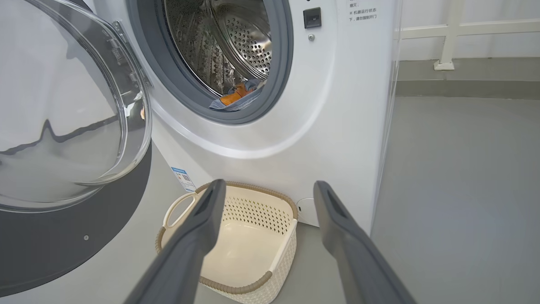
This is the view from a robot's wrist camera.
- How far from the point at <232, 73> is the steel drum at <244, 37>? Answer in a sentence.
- From the steel drum at <244, 37> to the point at <232, 73> it is 106 mm.
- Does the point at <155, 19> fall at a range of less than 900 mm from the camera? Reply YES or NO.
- YES
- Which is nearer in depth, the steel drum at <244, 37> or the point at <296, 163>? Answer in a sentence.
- From the camera's viewpoint, the closer of the steel drum at <244, 37> and the point at <296, 163> is the point at <296, 163>.
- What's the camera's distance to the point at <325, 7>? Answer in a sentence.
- In camera coordinates, the point at <325, 7> has a depth of 257 mm.
